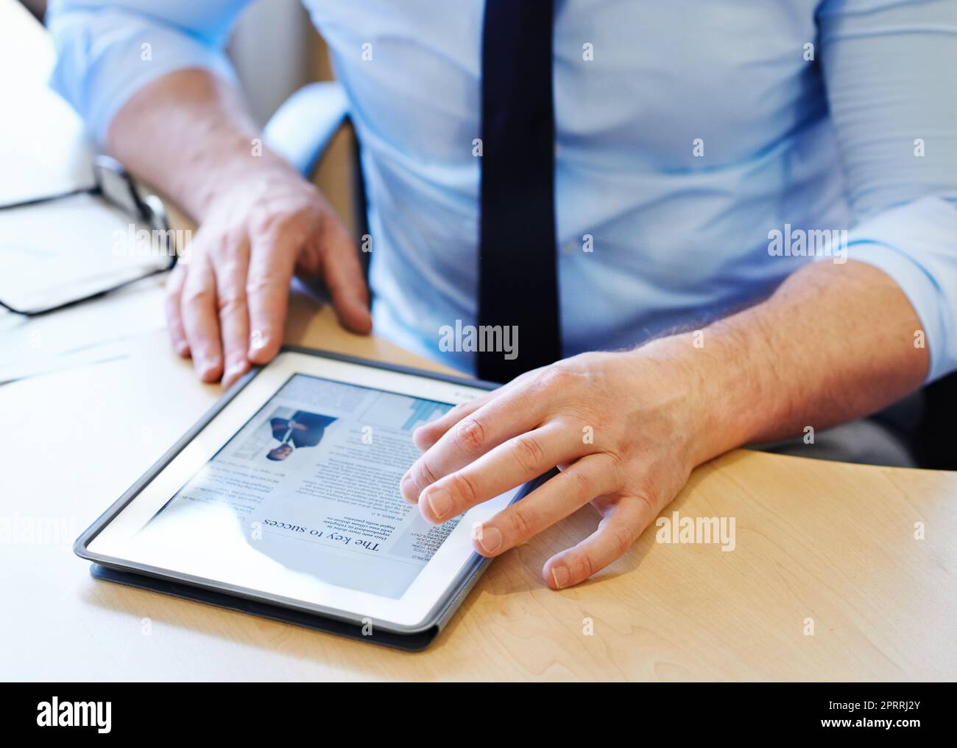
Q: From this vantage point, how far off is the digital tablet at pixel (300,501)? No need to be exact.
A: Around 26 inches.
